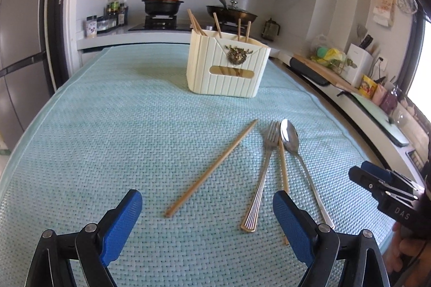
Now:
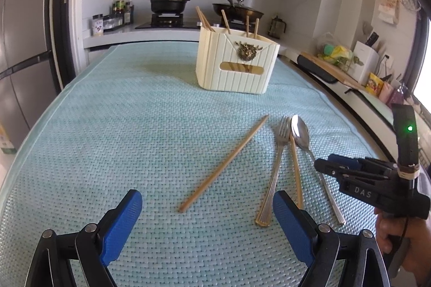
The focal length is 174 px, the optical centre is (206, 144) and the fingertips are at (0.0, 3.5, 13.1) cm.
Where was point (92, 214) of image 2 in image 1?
[82, 218]
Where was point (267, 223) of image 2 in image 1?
[252, 228]
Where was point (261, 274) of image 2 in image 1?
[246, 279]
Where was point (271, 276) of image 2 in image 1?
[256, 281]
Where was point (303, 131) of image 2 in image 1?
[292, 135]
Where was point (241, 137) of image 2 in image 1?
[229, 142]
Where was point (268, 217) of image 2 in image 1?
[254, 222]
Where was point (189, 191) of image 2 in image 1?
[176, 196]
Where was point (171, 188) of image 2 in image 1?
[158, 193]
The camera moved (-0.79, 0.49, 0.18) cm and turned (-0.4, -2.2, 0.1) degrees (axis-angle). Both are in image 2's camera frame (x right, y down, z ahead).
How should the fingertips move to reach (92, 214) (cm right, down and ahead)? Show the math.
In image 1: (82, 218)
Lens distortion: too large to triangulate
Depth: about 13.8 cm
Right of the camera: about -11.5 cm
Down from the camera: about 7.2 cm
From the fingertips = (right, down, depth) - fingertips = (-11.5, 7.2, 13.8) - (0.0, 3.5, 13.1) = (-11.5, 3.7, 0.7) cm
Between the fingers? no
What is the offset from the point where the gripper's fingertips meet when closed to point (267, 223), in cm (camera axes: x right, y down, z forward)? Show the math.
In image 1: (252, 228)
Lens distortion: too large to triangulate
Depth: about 15.5 cm
Right of the camera: about 6.1 cm
Down from the camera: about 8.0 cm
From the fingertips = (right, down, depth) - fingertips = (6.1, 8.0, 15.5) - (0.0, 3.5, 13.1) = (6.1, 4.5, 2.4) cm
Between the fingers? no
